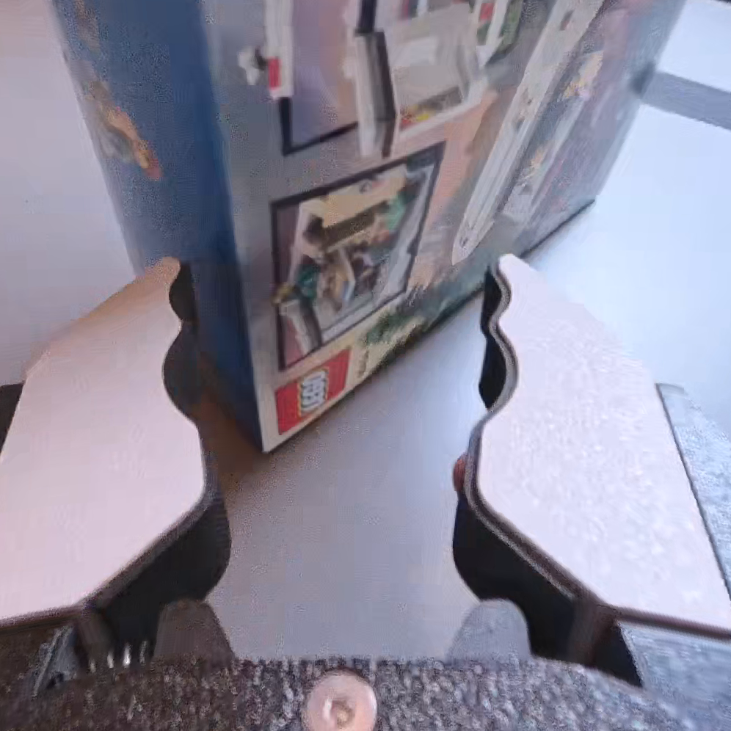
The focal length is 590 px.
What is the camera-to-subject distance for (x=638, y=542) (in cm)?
7.2

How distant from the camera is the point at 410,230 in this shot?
6.82 inches

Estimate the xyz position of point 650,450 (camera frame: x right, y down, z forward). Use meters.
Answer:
(0.038, 0.011, 0.082)

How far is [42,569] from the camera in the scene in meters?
0.066

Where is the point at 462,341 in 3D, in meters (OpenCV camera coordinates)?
(0.040, -0.012, 0.249)

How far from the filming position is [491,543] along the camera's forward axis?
0.241 feet

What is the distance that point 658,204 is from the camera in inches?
12.05

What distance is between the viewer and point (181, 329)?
0.329 ft

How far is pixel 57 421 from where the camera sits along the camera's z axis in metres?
0.083

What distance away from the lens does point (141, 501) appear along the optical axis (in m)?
0.073

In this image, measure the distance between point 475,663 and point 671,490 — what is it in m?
0.036

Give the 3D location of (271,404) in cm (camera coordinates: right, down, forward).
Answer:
(-2.9, 1.0, 18.0)

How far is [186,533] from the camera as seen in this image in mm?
71
